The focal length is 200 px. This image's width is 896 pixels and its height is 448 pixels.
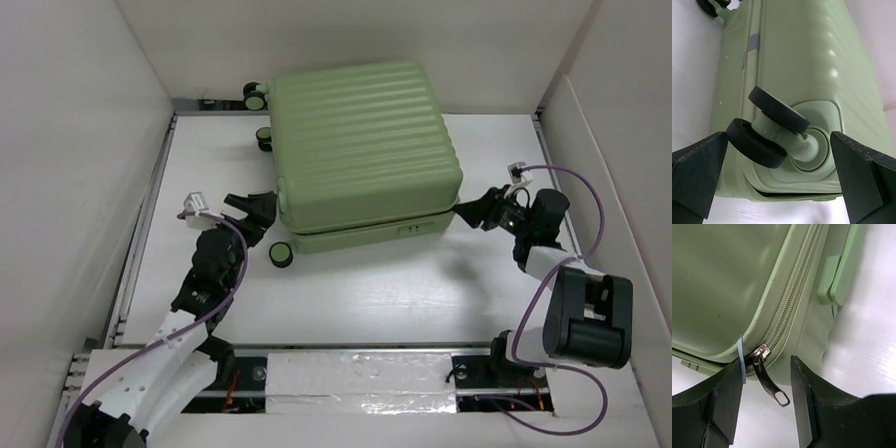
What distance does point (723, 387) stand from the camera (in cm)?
8.8

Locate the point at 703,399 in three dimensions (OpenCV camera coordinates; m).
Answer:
(-0.029, 0.023, 0.068)

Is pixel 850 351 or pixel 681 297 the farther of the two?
pixel 850 351

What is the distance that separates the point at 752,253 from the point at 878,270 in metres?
0.204

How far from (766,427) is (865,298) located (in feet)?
0.692

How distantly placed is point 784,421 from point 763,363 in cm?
13.7

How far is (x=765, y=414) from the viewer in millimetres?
261

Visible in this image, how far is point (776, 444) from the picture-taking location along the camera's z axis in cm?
23.9

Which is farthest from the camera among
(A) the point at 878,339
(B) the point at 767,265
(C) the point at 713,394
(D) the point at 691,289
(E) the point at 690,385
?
(E) the point at 690,385

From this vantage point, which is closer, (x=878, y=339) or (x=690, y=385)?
(x=878, y=339)

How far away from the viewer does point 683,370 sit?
1.240 feet

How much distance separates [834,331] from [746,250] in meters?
0.172

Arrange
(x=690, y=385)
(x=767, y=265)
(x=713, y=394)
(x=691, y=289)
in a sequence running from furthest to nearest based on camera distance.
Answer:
1. (x=690, y=385)
2. (x=767, y=265)
3. (x=691, y=289)
4. (x=713, y=394)

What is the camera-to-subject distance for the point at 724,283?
0.115 metres

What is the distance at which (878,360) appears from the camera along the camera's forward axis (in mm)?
223

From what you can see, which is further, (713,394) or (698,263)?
(698,263)

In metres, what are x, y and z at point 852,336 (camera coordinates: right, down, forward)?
(0.085, 0.000, 0.247)

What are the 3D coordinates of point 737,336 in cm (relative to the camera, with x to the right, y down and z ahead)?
(-3.2, 0.0, 13.1)

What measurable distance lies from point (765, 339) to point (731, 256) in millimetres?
60

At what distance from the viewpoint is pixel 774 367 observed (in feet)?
0.492

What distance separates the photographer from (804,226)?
157mm

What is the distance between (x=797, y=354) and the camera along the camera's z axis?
0.172m

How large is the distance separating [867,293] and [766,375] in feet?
0.623
